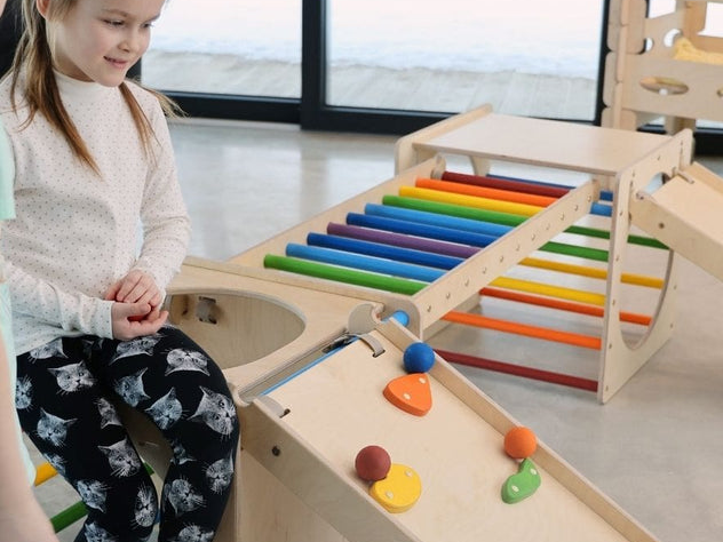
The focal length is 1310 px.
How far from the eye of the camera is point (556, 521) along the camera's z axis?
5.90 ft

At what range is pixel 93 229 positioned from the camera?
1642mm

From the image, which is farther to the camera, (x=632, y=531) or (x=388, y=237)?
(x=388, y=237)

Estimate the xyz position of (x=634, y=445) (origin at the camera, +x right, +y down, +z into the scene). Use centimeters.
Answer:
(55, 35, 262)

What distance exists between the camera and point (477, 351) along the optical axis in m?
3.10

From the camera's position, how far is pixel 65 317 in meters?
1.58

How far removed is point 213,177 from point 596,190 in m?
1.94

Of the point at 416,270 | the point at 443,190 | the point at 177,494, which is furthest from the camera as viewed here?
the point at 443,190

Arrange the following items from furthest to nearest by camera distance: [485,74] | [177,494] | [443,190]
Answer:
1. [485,74]
2. [443,190]
3. [177,494]

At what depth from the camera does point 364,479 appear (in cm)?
165

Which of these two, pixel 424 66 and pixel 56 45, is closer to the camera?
pixel 56 45

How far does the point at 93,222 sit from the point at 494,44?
3.75 meters

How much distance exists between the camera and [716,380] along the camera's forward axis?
9.66ft

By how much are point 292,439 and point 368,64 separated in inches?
149

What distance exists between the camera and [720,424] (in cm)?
272

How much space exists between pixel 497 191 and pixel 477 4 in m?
2.42

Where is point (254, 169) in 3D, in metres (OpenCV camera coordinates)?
(-0.37, -0.35, 4.56)

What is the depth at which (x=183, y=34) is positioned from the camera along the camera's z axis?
17.9ft

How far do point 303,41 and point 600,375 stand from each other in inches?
103

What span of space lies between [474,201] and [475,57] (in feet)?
8.38

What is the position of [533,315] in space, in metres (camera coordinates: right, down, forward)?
(0.44, 0.11, 3.33)

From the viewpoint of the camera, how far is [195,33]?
5450 mm

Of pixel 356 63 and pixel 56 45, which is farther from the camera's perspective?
pixel 356 63
